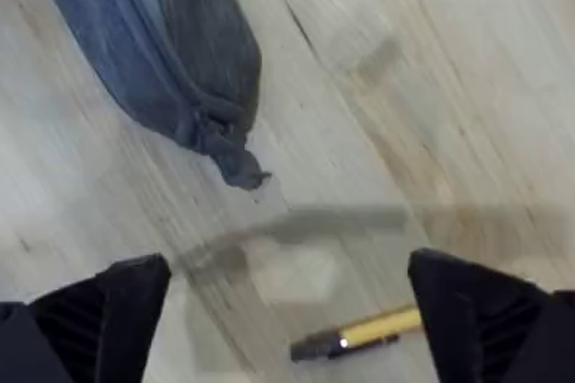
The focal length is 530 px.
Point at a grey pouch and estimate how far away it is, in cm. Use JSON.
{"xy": [157, 25], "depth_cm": 23.3}
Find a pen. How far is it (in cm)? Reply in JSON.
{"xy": [371, 332], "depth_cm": 30.9}
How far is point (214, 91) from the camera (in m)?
0.26
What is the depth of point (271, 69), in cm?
30.9
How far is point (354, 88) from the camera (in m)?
0.31
